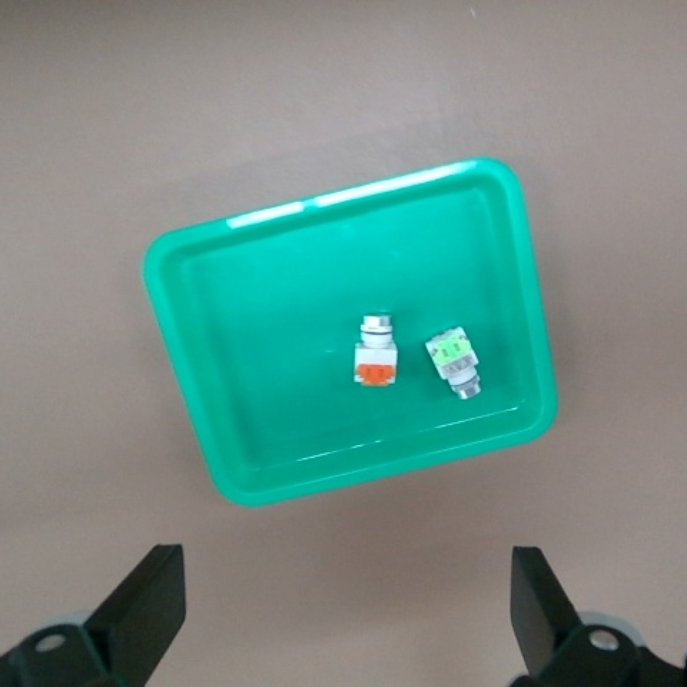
The green tray @ x=261, y=294 — how wide is it in reality? (in centimeters) No need to be exact. Answer in a sentence.
=> The green tray @ x=261, y=294 is roughly 33 centimeters across.
What's the range from the camera to the green tray @ x=261, y=294? (in centimeters) No need to be exact. Answer in a sentence.
=> The z-distance from the camera to the green tray @ x=261, y=294 is 51 centimeters.
